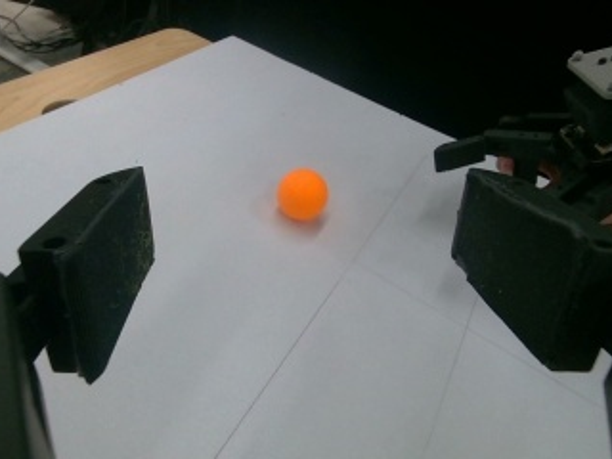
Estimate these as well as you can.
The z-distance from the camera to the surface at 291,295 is 0.285 metres.
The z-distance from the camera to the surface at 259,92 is 0.465 metres.
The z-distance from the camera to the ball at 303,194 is 0.311 metres.
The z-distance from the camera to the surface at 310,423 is 0.229 metres.
